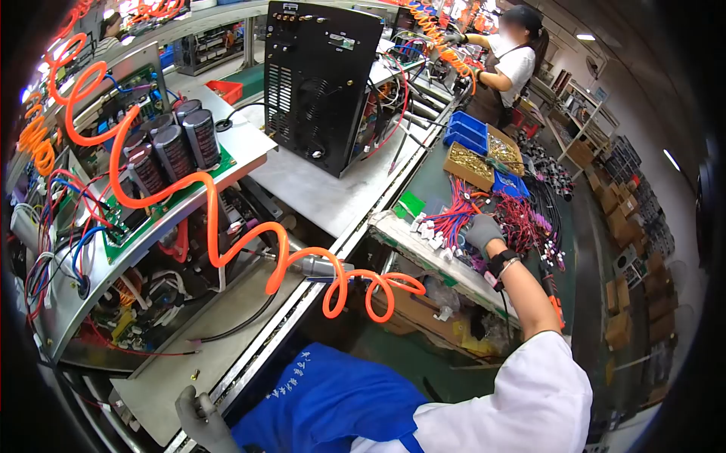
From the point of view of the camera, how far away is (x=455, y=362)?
973mm

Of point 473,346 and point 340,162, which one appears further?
point 473,346

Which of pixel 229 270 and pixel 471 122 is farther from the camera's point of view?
pixel 471 122

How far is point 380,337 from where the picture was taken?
102.0cm

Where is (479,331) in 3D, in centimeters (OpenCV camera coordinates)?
(47.7, 45.5, 75.4)

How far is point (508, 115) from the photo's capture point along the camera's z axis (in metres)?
1.058

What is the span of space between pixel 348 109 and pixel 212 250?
1.225 feet

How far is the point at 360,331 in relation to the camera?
1011 millimetres

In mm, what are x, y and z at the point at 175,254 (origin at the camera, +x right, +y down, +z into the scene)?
(-240, 48, 232)

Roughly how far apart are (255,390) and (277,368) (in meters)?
0.078

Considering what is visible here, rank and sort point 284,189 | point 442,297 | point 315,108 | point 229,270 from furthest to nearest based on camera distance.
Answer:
point 442,297
point 284,189
point 315,108
point 229,270

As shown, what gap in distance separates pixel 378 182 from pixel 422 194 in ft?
0.402

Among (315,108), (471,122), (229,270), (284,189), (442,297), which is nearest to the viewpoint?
(229,270)

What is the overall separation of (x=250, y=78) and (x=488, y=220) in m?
1.099

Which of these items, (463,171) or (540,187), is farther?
(540,187)

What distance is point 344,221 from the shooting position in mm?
535

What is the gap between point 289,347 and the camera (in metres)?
0.456

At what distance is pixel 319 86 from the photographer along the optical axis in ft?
1.399

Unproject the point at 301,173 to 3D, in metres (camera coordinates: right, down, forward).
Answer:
(-0.150, -0.113, 0.588)

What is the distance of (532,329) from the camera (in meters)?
0.268

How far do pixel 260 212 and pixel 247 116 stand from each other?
0.458 meters

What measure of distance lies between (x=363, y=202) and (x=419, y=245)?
0.566 feet

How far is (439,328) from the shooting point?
79.2 cm
